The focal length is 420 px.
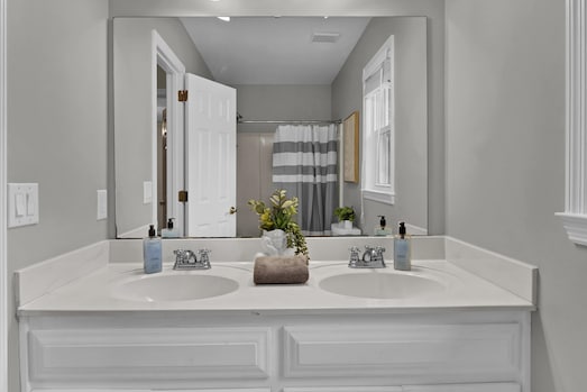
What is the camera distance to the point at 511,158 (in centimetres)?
135

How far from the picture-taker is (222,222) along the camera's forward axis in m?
1.84

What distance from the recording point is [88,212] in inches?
63.3

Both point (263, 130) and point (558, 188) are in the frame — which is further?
point (263, 130)

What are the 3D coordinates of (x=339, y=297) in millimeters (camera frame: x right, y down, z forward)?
(140, 309, 1313)

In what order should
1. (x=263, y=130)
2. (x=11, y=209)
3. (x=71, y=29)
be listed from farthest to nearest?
(x=263, y=130) → (x=71, y=29) → (x=11, y=209)

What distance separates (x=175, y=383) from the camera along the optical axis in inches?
47.1

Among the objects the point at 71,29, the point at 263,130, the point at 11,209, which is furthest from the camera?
the point at 263,130

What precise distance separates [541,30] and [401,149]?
29.6 inches

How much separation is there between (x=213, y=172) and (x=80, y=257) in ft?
2.07

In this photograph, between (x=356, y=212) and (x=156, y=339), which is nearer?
(x=156, y=339)

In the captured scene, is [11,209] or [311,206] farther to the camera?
[311,206]

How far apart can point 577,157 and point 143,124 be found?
5.13ft

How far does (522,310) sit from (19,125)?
59.9 inches

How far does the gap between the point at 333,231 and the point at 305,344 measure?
718 millimetres

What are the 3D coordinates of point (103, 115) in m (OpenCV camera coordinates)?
(-0.80, -0.34, 1.74)

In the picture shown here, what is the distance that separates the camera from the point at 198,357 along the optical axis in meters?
1.19

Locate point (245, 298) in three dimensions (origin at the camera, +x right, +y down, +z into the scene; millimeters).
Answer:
(-149, 313, 1300)

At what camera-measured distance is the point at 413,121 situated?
1847 mm

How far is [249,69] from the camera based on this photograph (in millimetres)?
1835

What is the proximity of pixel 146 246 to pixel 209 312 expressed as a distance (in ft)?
1.91

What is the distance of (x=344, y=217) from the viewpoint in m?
1.86

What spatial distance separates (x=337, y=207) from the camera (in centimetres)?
186
